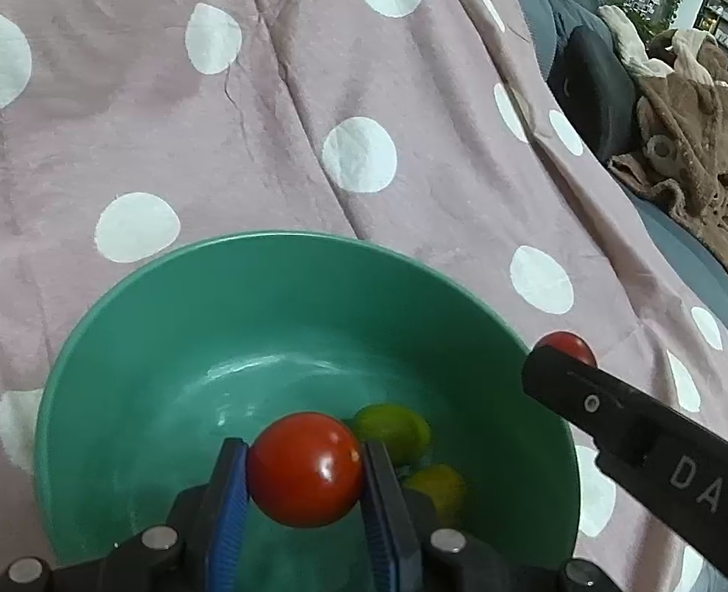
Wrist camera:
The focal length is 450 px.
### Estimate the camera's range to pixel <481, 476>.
The depth is 209 millimetres.

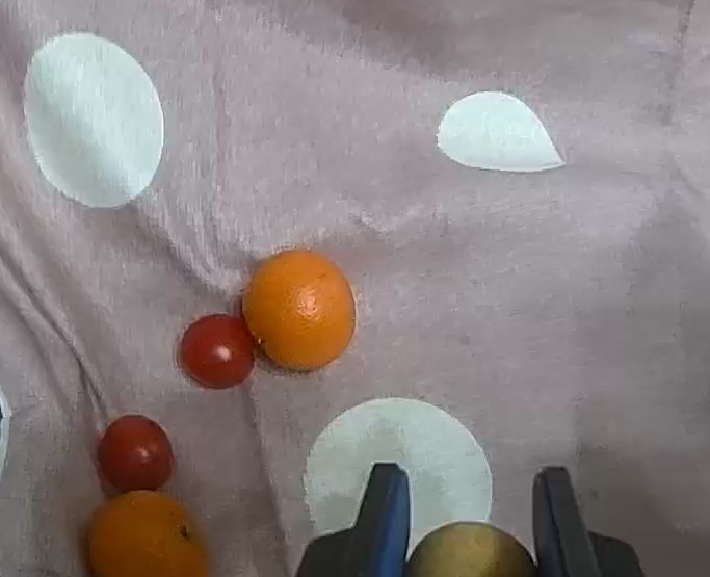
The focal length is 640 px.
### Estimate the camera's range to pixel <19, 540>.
The depth is 172 millimetres.

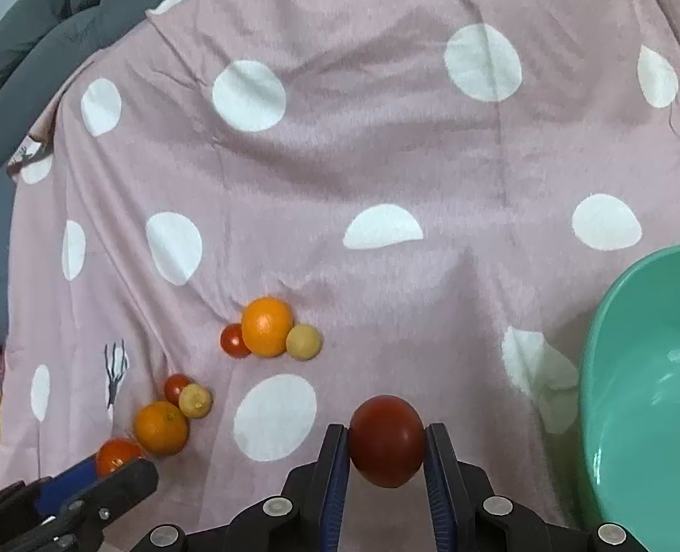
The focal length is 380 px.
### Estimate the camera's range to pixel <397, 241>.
The depth is 321 millimetres.

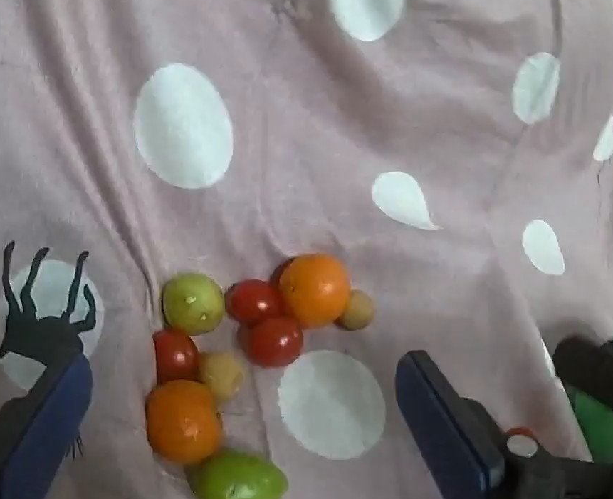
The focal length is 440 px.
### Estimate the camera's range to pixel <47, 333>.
The depth is 183 millimetres.

